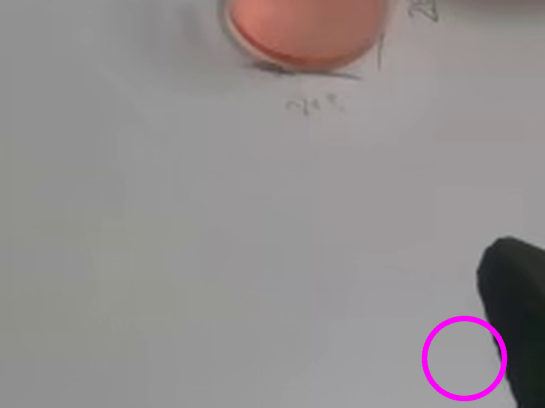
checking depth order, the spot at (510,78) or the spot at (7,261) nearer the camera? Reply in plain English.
The spot at (7,261) sits closer.
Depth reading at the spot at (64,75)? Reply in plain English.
39.5 cm from the camera.
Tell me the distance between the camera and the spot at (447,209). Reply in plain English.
Close to 38.3 cm.
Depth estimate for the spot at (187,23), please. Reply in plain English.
I'd estimate 41.8 cm.
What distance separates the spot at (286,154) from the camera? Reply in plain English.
I'd say 38.8 cm.
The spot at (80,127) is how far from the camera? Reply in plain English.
It's about 38.2 cm away.
